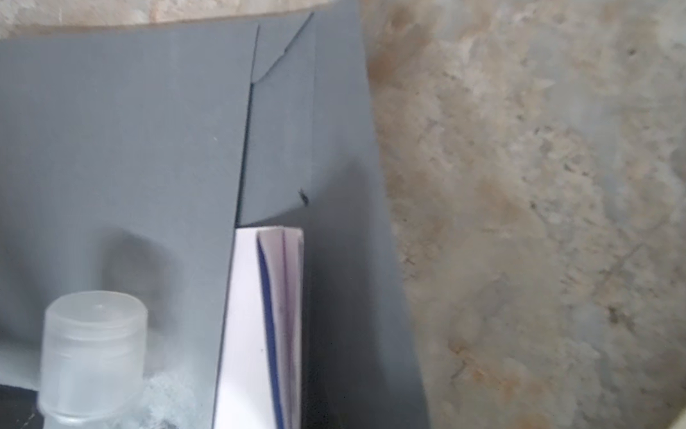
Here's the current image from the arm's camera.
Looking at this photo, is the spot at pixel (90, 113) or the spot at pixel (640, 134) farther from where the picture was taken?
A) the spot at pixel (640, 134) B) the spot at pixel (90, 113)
B)
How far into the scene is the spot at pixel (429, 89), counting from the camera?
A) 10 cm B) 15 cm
A)
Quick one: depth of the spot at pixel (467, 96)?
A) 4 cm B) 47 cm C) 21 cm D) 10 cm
D)
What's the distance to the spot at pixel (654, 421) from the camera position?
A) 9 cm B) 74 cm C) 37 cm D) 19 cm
A)
